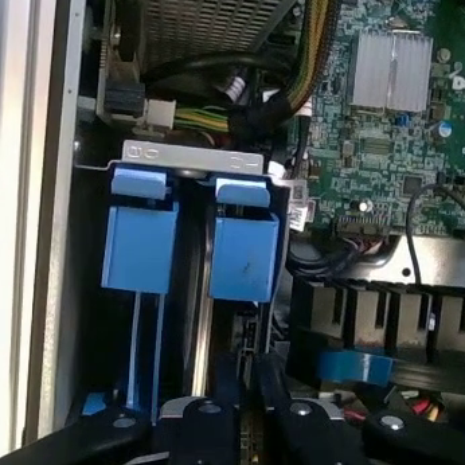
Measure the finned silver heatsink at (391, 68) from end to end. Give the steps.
Physical span ≈ 4.4 cm
Opposite edges: (389, 109), (394, 33)
Apparent span = √((394 − 389)² + (109 − 33)²) = 76 px
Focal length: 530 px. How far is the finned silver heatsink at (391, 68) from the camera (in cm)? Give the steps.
Distance from the camera = focal length × physical span / apparent span = 530 × 4.4 / 76 = 30.7 cm
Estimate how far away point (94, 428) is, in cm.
9.9
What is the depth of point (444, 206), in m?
0.319
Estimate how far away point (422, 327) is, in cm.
24.4
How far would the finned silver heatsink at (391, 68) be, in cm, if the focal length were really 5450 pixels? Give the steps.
Distance from the camera = focal length × physical span / apparent span = 5450 × 4.4 / 76 = 315.5 cm
